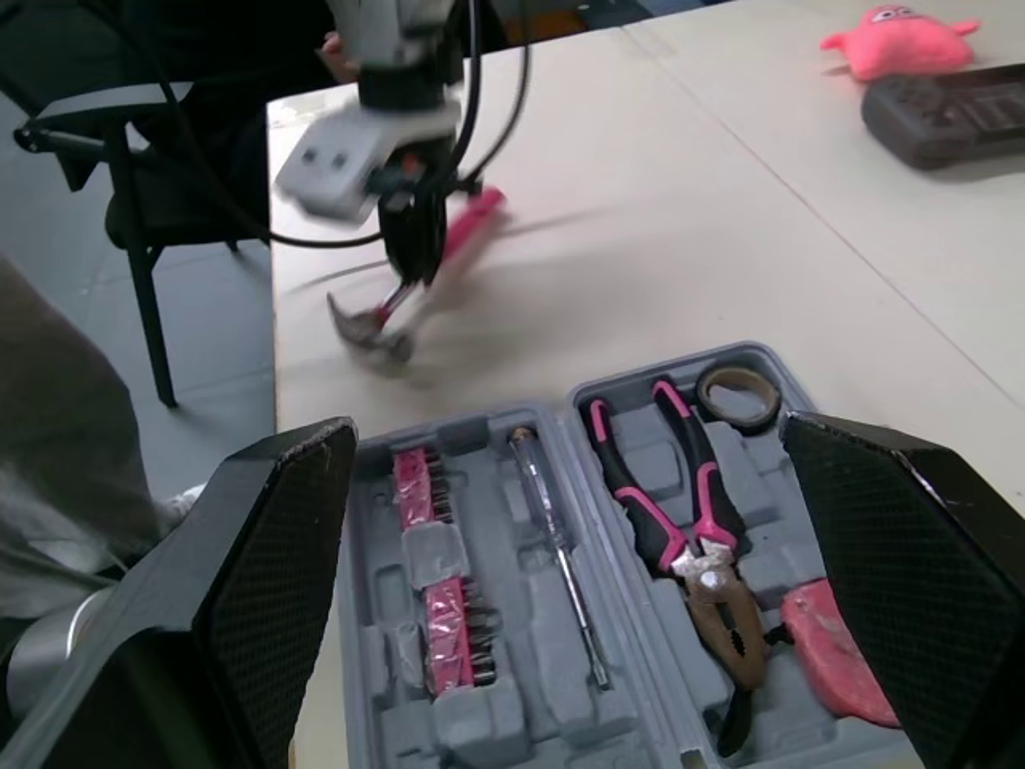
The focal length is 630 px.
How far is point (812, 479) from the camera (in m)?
0.093
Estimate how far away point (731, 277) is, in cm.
40.8
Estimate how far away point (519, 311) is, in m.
0.409
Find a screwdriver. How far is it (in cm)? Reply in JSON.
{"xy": [524, 441], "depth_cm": 33.1}
